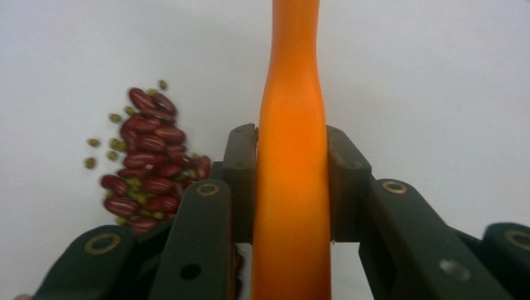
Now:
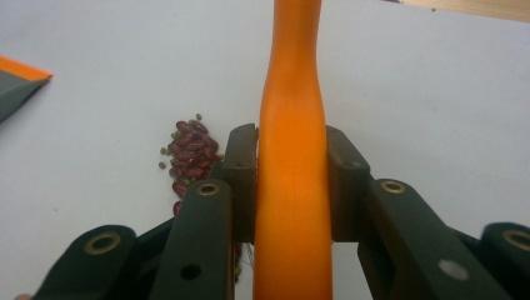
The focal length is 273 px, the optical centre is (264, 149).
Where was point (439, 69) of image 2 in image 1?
[463, 56]
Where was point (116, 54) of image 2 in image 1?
out of view
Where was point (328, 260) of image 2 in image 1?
on the gripper
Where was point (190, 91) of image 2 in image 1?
[146, 40]
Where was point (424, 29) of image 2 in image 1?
out of view
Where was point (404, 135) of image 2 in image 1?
[424, 138]
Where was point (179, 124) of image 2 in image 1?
[134, 94]
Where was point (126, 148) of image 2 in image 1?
[38, 126]
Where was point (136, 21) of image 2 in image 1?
out of view
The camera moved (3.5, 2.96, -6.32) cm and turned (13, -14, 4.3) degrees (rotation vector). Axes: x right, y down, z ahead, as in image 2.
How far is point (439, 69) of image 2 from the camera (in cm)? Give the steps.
Same point in image 1: (463, 56)
Lens distortion: small
Without the rotation = (463, 56) rotated by (-13, 14, -4.3) degrees = (563, 88)
Shift in x = 563 - 439 = 124 px
Pixels from centre = 563 - 264 = 299 px
Depth = (focal length × move right - pixels from centre × move ahead) / shift = (273 × 3.5 - 299 × (-6.32)) / 124 = (955.5 - (-1889.68)) / 124 = 2845.18 / 124 = 22.9 cm
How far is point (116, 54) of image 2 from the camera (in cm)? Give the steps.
Same point in image 1: out of view, so can't triangulate
Depth ≈ 26.6 cm
